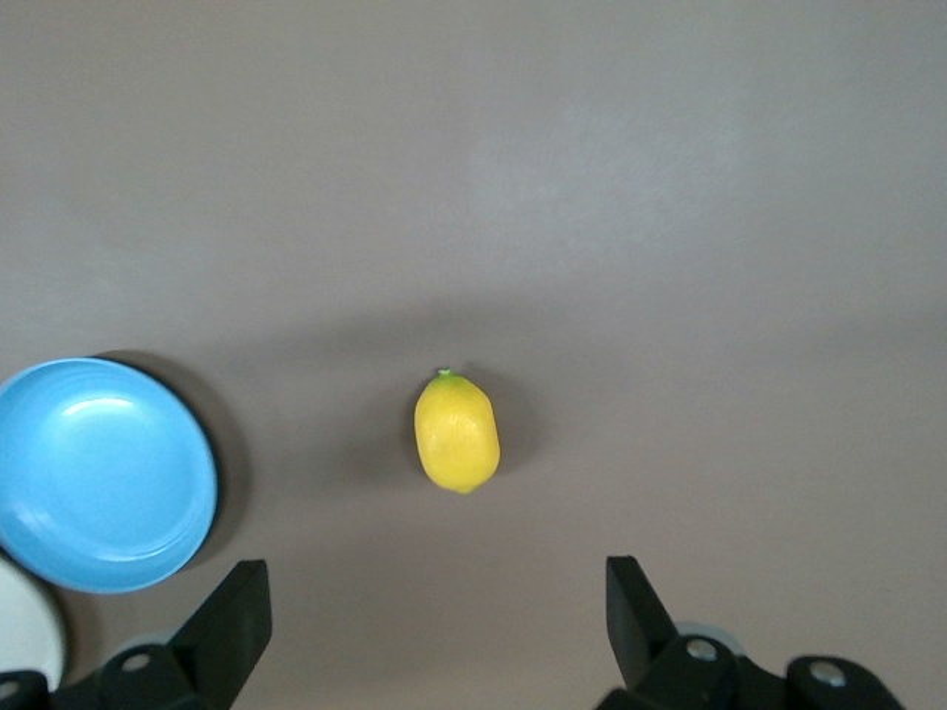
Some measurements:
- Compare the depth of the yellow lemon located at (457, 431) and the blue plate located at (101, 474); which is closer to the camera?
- Pretty sure it's the yellow lemon.
